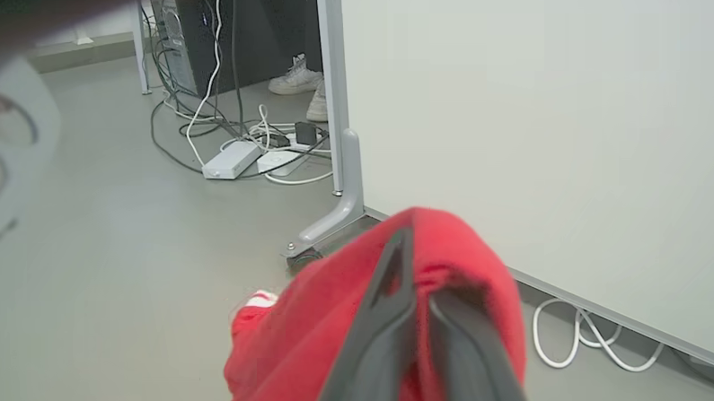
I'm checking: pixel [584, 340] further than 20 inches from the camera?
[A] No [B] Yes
[B] Yes
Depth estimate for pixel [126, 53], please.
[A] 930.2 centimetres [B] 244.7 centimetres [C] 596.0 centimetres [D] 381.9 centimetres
[B] 244.7 centimetres
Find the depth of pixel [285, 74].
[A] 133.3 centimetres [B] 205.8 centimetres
[B] 205.8 centimetres
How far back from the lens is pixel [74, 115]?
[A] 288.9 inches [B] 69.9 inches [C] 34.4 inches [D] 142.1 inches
[B] 69.9 inches
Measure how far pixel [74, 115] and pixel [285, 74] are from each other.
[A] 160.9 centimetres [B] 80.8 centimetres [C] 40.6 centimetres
[B] 80.8 centimetres
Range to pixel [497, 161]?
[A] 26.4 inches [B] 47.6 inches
[A] 26.4 inches
